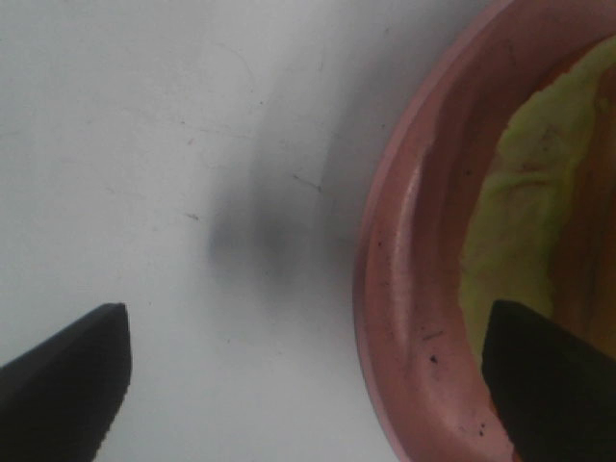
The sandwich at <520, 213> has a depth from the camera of 14.6 centimetres.
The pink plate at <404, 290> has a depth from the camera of 16.4 centimetres.
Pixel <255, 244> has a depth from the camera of 17.3 centimetres.
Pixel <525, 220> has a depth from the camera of 14.5 centimetres.
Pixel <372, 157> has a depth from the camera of 16.7 centimetres.
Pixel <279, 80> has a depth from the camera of 16.1 centimetres.
